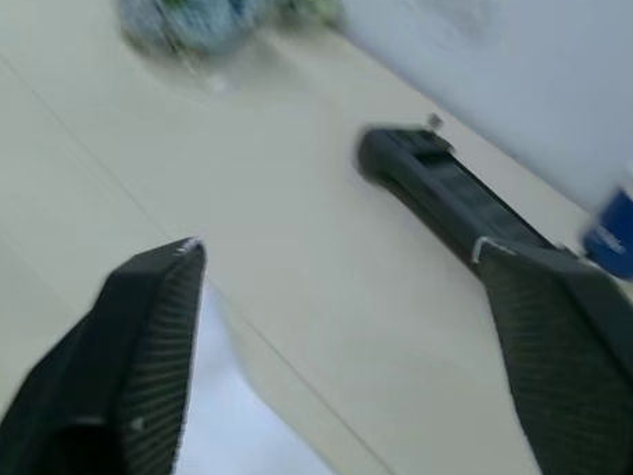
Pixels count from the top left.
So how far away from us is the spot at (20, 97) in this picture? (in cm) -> 37.3
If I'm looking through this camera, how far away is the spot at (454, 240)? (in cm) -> 43.7
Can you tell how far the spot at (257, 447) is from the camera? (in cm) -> 26.3
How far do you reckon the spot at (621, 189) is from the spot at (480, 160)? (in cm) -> 14.1
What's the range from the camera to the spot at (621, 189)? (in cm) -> 47.4
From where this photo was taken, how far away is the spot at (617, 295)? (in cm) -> 7.5
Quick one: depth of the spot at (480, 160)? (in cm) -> 57.5
